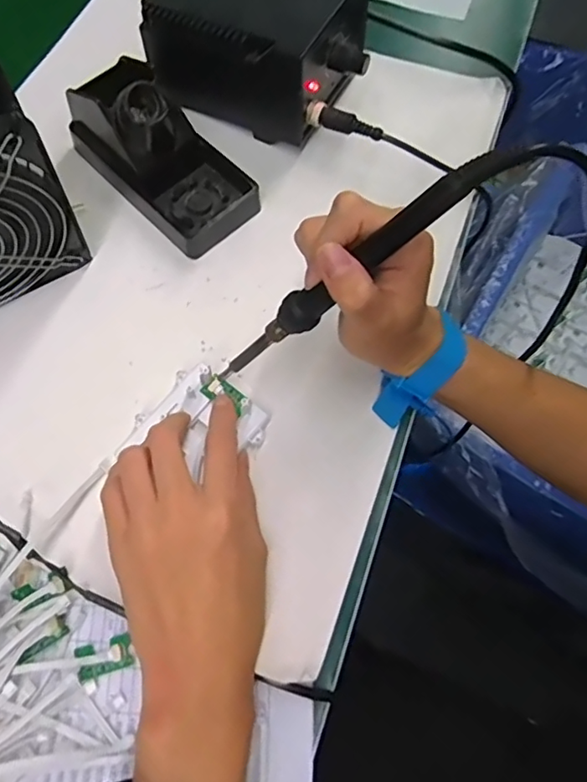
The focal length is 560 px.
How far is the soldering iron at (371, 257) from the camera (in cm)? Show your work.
Edges: (218, 378), (510, 150)
Physical size across the line of sight ≈ 19.2 cm
Apparent size = sqrt((510 - 218)^2 + (378 - 150)^2) = 370 px
Distance from the camera = focal length * physical size / apparent size = 560 * 19.2 / 370 = 29.1 cm
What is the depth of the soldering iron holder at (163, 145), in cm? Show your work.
Edges: (86, 82), (227, 236)
Physical size across the line of sight ≈ 15.6 cm
Apparent size = sqrt((227 - 86)^2 + (236 - 82)^2) = 209 px
Distance from the camera = focal length * physical size / apparent size = 560 * 15.6 / 209 = 41.8 cm
